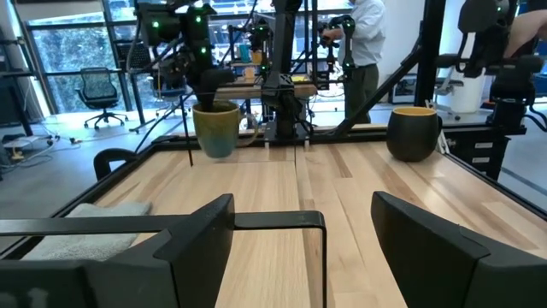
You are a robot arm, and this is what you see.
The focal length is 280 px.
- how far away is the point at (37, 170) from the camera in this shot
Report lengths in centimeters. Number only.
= 318.0
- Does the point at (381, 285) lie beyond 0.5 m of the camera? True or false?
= false
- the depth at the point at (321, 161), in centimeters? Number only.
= 66.0
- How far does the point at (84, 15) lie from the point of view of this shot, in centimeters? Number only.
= 416.7
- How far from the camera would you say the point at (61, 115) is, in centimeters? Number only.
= 463.1
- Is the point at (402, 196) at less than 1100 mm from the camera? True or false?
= true
